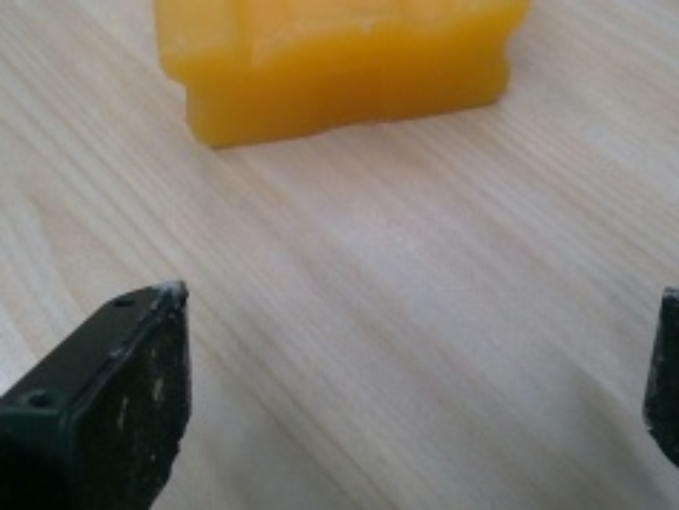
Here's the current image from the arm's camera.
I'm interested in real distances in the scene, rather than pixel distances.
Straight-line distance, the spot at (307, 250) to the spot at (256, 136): 29mm.
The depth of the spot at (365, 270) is 127mm.
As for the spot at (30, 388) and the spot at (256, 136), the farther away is the spot at (256, 136).
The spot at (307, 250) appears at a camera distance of 130mm.
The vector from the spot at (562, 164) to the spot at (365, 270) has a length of 50mm.
